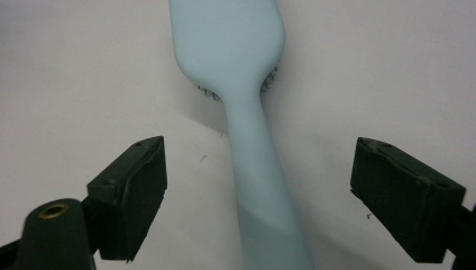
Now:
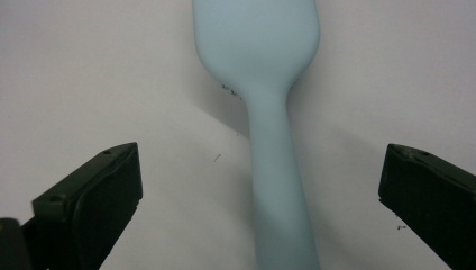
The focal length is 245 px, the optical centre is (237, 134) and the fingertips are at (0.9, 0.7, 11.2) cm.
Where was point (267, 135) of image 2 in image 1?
[243, 125]
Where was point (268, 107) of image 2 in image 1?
[242, 100]
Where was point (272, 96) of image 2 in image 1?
[245, 90]
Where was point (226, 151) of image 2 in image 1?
[211, 151]
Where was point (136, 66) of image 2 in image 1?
[126, 87]
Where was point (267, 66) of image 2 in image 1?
[238, 64]
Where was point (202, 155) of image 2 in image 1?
[189, 158]
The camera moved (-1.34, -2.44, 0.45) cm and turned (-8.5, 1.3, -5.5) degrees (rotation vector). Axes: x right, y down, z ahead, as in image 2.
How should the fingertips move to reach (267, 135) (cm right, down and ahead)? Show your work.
Same point in image 1: (243, 125)
Lens distortion: small
Corrected for the turn = (243, 125) rotated by (8.5, -1.3, 5.5) degrees = (240, 89)
Disparity in y = 89 − 135 = -46 px
Pixels from centre = 89 − 134 = -45 px
Depth = (focal length × move down − pixels from centre × move ahead) ÷ disparity = (245 × (-2.44) − (-45) × 0.45) ÷ (-46) = (-597.8 − (-20.25)) ÷ (-46) = -577.55 ÷ (-46) = 12.6 cm
Right of the camera = (x − centre x) × depth ÷ focal length = (267 − 237) × 12.6 ÷ 245 = 1.5 cm
Down from the camera = (y − centre y) × depth ÷ focal length = (135 − 134) × 12.6 ÷ 245 = 0.1 cm
From the fingertips = (right, down, depth) − fingertips = (1.5, 0.1, 12.6) − (0.9, 0.7, 11.2) = (0.6, -0.6, 1.4) cm
Would the fingertips close on that exact spot? maybe
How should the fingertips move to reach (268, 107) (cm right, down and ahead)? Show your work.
Same point in image 1: (242, 100)
Lens distortion: small
Corrected for the turn = (242, 100) rotated by (8.5, -1.3, 5.5) degrees = (242, 62)
Disparity in y = 62 − 107 = -45 px
Pixels from centre = 62 − 134 = -72 px
Depth = (focal length × move down − pixels from centre × move ahead) ÷ disparity = (245 × (-2.44) − (-72) × 0.45) ÷ (-45) = (-597.8 − (-32.4)) ÷ (-45) = -565.4 ÷ (-45) = 12.6 cm
Right of the camera = (x − centre x) × depth ÷ focal length = (268 − 237) × 12.6 ÷ 245 = 1.6 cm
Down from the camera = (y − centre y) × depth ÷ focal length = (107 − 134) × 12.6 ÷ 245 = -1.4 cm
From the fingertips = (right, down, depth) − fingertips = (1.6, -1.4, 12.6) − (0.9, 0.7, 11.2) = (0.7, -2.1, 1.4) cm
Would the fingertips close on that exact spot? no
